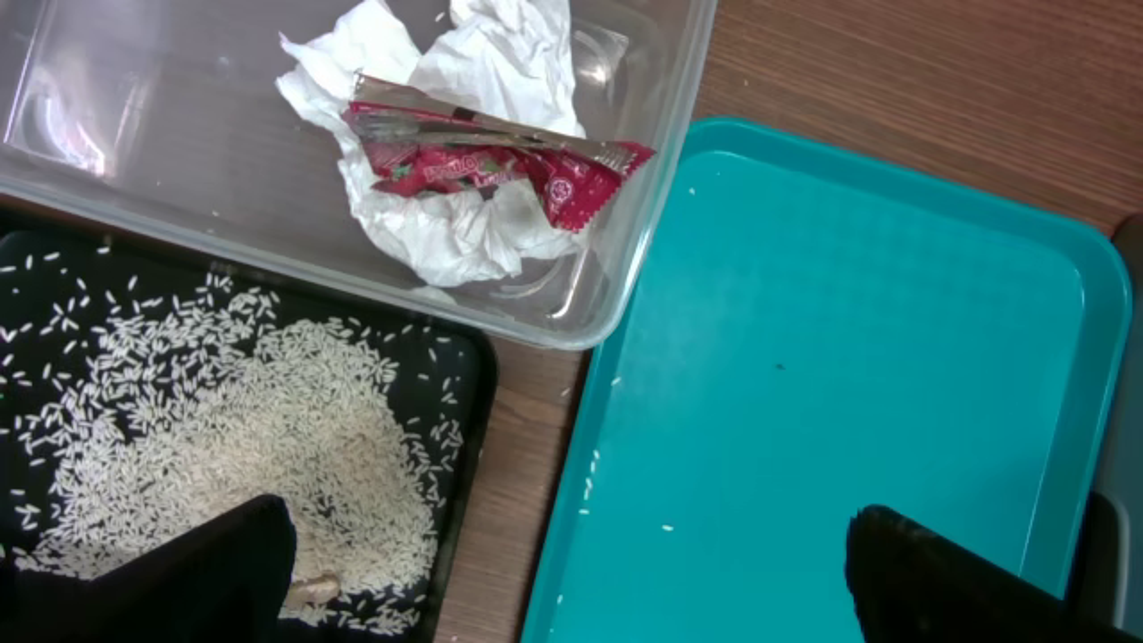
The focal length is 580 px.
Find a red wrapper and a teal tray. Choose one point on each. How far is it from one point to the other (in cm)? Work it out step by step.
Red wrapper: at (442, 149), depth ≈ 24.8 cm
Teal tray: at (854, 359), depth ≈ 33.5 cm
Offset across the image ≈ 23.9 cm
Depth offset = 33.5 − 24.8 = 8.7 cm
Total distance = √(offset across the image² + depth offset²) = √(23.9² + 8.7²) = 25.4 cm
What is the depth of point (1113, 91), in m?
0.358
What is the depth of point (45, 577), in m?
0.290
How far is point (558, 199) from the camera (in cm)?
21.7
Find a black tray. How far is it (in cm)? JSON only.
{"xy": [168, 268], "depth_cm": 29.5}
